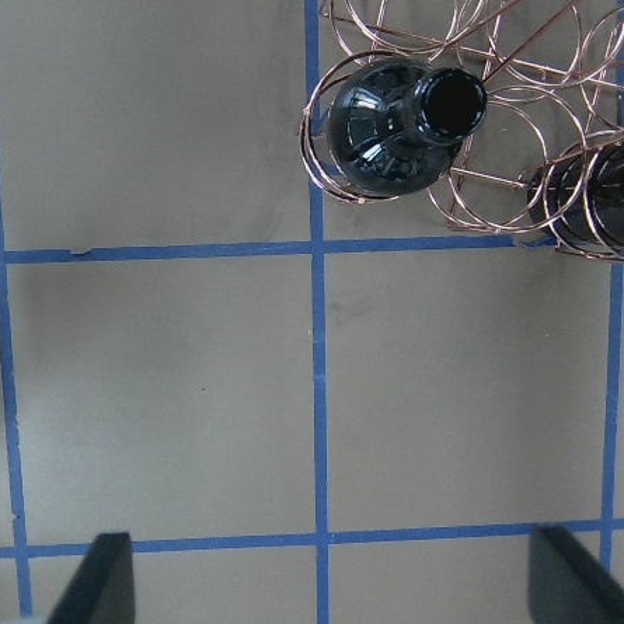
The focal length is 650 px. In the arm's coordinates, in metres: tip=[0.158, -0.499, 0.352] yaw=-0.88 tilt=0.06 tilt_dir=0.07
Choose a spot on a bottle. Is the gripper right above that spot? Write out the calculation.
Bottle: pixel (422, 100)
Where the gripper would land: (279, 348)
Error right in the picture ≈ 0.051 m
Error up in the picture ≈ 0.129 m
Picture right, in the arm's axes = (cos(yaw), sin(yaw)) = (cos(-0.88), sin(-0.88)) = (0.637, -0.771)
Picture up, in the arm's axes = (-sin(yaw), cos(yaw)) = (0.771, 0.637)
Move = error right × picture right + error up × picture up = 0.051 × (0.637, -0.771) + 0.129 × (0.771, 0.637) = (0.132, 0.043) m
Goal = tip + move = (0.158, -0.499) + (0.132, 0.043) = (0.290, -0.456) m
Distance to move = √(0.132² + 0.043²) = 0.139 m
Lined up (within 0.02 m)? 0.139 ≥ 0.02, so no
